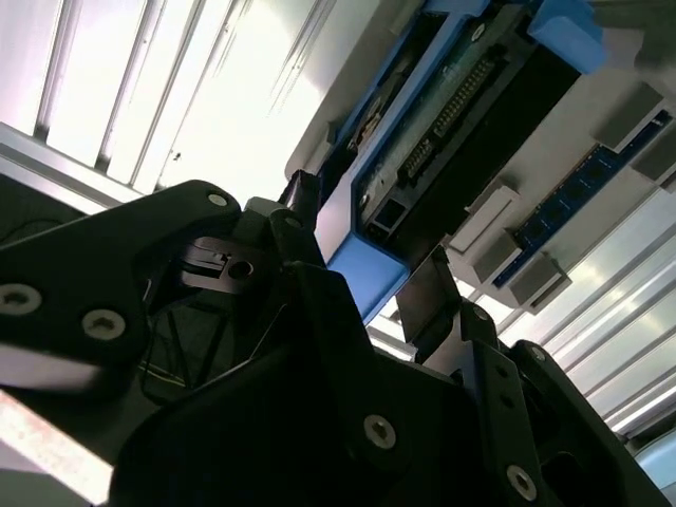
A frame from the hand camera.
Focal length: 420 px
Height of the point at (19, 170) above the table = 0.0 centimeters
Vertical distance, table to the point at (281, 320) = 19.3 centimeters
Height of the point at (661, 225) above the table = 0.0 centimeters
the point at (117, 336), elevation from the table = 21.8 centimeters
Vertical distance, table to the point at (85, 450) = 23.0 centimeters
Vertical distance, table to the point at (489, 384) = 20.2 centimeters
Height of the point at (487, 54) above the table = 15.3 centimeters
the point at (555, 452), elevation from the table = 20.6 centimeters
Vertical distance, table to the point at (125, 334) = 21.7 centimeters
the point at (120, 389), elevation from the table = 22.2 centimeters
